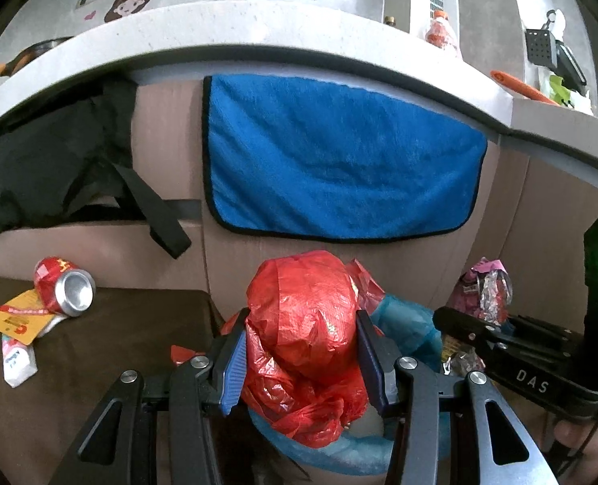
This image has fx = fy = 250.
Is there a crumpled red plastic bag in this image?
yes
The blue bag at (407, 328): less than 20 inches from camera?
yes
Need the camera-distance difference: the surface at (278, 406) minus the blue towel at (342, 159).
Roughly -5.6 inches.
